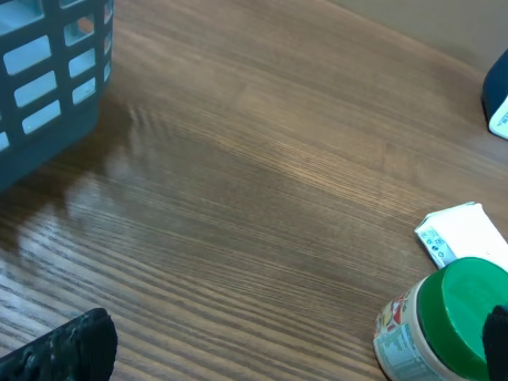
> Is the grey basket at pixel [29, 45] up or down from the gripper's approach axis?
You'd move up.
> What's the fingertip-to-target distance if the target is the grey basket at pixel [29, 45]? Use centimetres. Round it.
About 19 centimetres straight-line.
